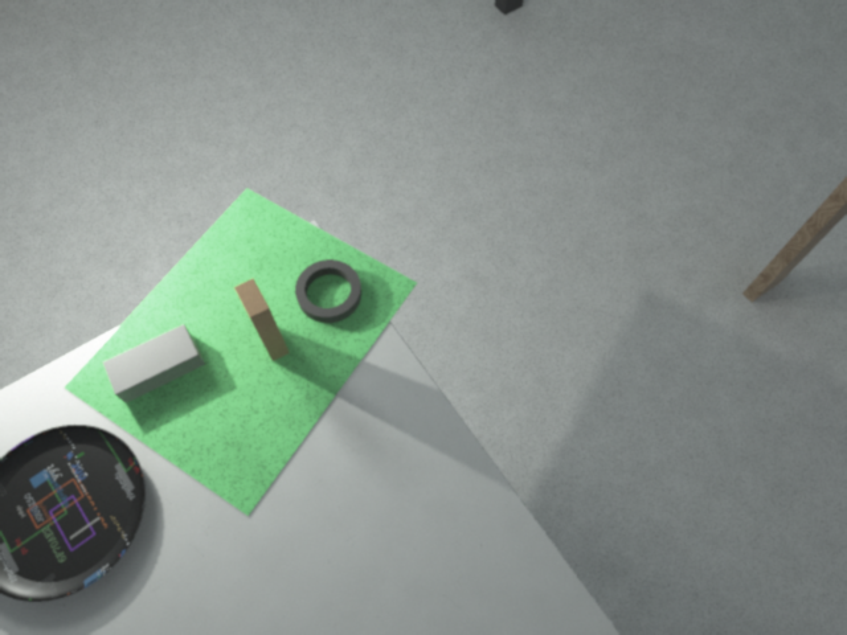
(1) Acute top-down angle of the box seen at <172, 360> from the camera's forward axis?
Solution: 60°.
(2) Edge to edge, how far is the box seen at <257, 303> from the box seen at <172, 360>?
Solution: 9.3 cm.
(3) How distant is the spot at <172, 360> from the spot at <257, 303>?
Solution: 19.5 cm.
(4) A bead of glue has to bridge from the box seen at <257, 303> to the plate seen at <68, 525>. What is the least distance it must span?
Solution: 23.8 cm.
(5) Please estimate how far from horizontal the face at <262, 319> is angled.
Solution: 89°.
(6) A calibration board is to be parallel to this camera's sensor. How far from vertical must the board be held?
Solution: 64°.
